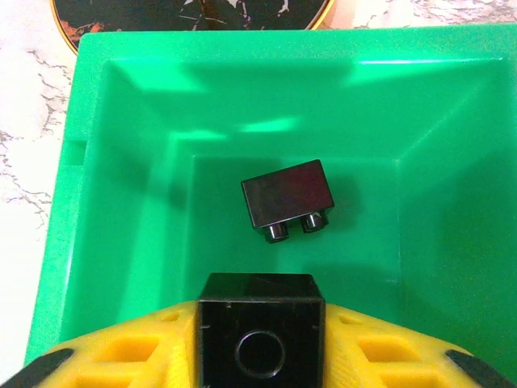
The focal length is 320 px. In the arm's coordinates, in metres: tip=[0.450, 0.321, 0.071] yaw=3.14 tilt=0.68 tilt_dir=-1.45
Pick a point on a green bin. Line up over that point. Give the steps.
Green bin: at (405, 112)
Going straight down, the gripper lands at: (260, 319)
Error right in the picture ≈ 0.047 m
Error up in the picture ≈ 0.064 m
Picture right, in the arm's axes = (cos(yaw), sin(yaw)) = (cos(3.14), sin(3.14)) = (-1.000, 0.002)
Picture up, in the arm's axes = (-sin(yaw), cos(yaw)) = (-0.002, -1.000)
Move = error right × picture right + error up × picture up = 0.047 × (-1.000, 0.002) + 0.064 × (-0.002, -1.000) = (-0.047, -0.064) m
New position = tip + move = (0.450, 0.321) + (-0.047, -0.064) = (0.403, 0.257) m
Distance to move = √((-0.047)² + (-0.064)²) = 0.079 m
Lined up to begin with (within 0.02 m)? 0.079 ≥ 0.02, so no
